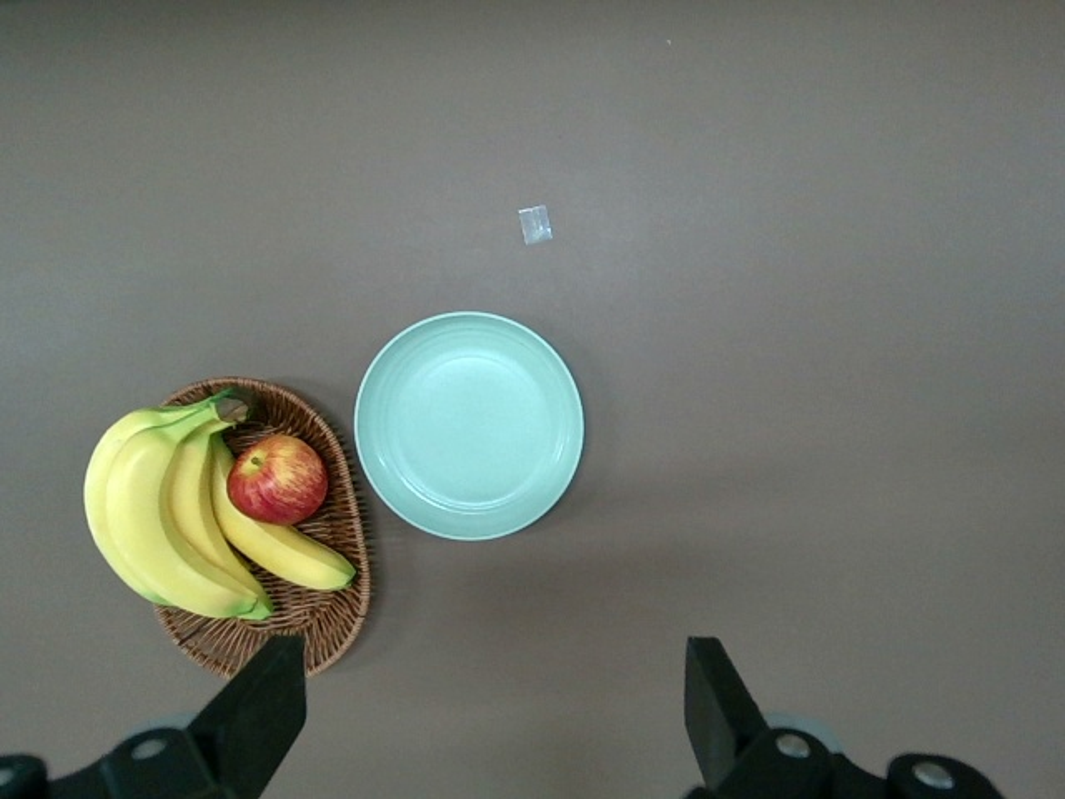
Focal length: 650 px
If the arm was aimed at the red-yellow apple located at 278,481 but stopped at the small pale scrap located at 534,217, on which side of its target did it miss, left or right?
Right
If someone assumed the pale mint-green plate located at 468,406 was exactly as large as the red-yellow apple located at 278,481, would they underestimate or overestimate the size of the pale mint-green plate located at 468,406?
Underestimate
Reading the picture like a line of English text, which of the red-yellow apple located at 278,481 or the small pale scrap located at 534,217 would you reach last?
The small pale scrap
If this photo were rotated 90 degrees clockwise, would the basket located at 326,616 end up nearer the top or bottom?
Top
